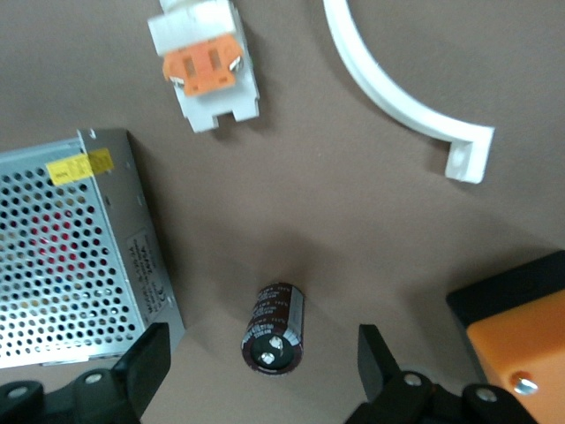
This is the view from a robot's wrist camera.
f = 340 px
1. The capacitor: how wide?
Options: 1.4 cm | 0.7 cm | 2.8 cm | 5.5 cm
2.8 cm
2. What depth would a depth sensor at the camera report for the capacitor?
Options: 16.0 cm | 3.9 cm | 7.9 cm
16.0 cm
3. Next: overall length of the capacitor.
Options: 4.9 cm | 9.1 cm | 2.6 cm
4.9 cm
